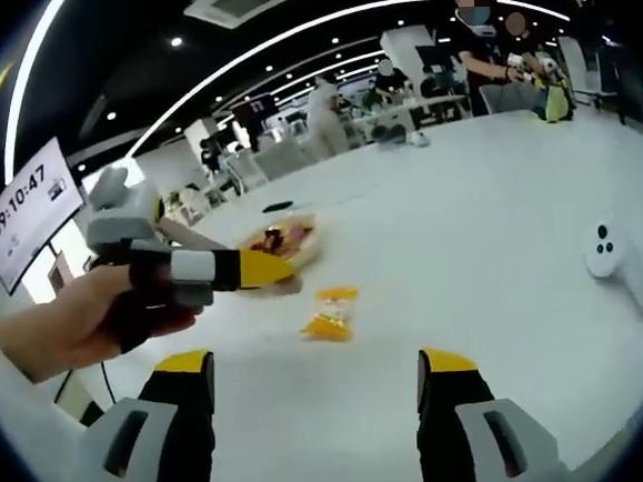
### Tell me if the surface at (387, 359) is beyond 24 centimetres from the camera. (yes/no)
no

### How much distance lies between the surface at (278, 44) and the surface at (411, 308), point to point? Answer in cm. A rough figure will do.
511

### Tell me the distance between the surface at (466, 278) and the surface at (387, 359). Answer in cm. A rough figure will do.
12

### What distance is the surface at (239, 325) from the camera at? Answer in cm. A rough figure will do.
31

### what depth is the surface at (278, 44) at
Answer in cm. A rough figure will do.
337

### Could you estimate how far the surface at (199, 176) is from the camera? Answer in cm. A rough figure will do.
521

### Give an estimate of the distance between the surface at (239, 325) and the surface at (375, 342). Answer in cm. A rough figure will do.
20

